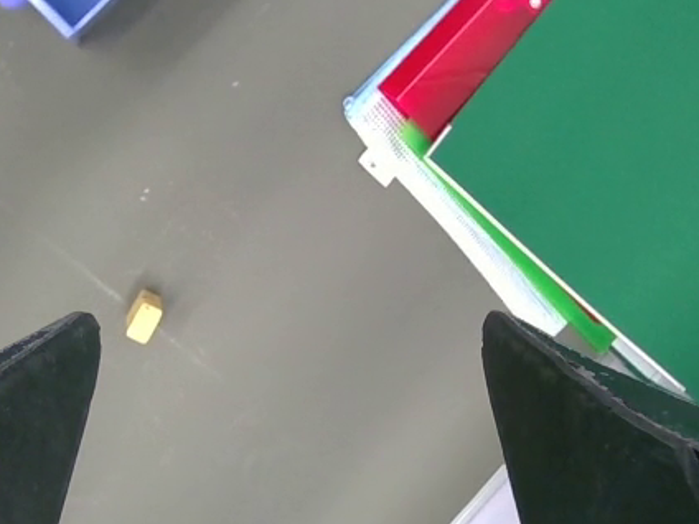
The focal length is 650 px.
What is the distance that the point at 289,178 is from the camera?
0.408 meters

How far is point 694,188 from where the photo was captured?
1.486ft

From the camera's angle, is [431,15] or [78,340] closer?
[78,340]

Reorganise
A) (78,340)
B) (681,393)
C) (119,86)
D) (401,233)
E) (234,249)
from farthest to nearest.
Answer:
(681,393) → (401,233) → (234,249) → (119,86) → (78,340)

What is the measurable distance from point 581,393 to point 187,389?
0.354 meters

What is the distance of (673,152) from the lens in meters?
0.447

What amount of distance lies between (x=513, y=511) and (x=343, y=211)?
295mm

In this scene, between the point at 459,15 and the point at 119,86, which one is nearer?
the point at 119,86

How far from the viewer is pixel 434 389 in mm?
482

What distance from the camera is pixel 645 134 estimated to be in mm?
442

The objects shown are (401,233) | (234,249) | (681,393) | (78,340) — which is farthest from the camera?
(681,393)

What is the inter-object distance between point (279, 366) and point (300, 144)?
14.9 cm

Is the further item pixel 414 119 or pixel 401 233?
pixel 401 233

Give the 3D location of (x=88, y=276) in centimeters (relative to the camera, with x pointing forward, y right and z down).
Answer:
(38.1, -15.8, 0.8)

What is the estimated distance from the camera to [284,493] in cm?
46.2

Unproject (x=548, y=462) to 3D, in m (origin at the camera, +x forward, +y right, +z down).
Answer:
(0.116, 0.034, 0.035)

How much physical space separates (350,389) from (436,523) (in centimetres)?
14.2

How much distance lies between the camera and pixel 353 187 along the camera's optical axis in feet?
1.390

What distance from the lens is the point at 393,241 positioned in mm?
443

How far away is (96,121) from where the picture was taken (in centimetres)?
36.2

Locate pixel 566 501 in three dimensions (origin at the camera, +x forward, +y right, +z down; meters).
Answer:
(0.108, 0.035, 0.039)

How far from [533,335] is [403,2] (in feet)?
1.080

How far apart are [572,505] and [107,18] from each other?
34.7 centimetres
